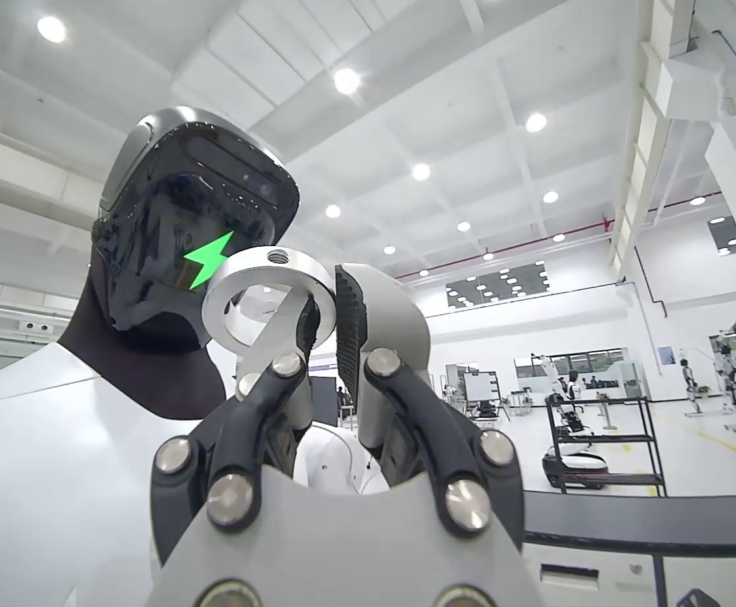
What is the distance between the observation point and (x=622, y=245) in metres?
5.439

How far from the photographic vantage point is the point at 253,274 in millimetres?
115

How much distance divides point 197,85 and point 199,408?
411.7cm

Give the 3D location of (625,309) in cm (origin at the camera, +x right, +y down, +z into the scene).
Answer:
(471.9, 12.5, 581.3)

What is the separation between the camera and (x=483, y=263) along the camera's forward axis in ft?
22.925

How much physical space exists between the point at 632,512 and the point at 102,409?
1.159 metres

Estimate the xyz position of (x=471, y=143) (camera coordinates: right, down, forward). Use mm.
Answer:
(1332, -2102, 4064)

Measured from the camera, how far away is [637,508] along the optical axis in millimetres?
833

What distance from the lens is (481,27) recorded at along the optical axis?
2.892 m

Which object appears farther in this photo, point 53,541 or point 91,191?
point 91,191

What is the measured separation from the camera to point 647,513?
789mm

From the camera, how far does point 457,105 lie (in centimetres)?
357.7

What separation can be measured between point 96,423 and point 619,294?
24.718ft

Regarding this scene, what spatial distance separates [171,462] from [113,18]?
4193 millimetres

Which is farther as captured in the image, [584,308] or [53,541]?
[584,308]

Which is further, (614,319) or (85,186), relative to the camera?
(614,319)

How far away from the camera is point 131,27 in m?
2.526

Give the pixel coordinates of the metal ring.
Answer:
[237,275]
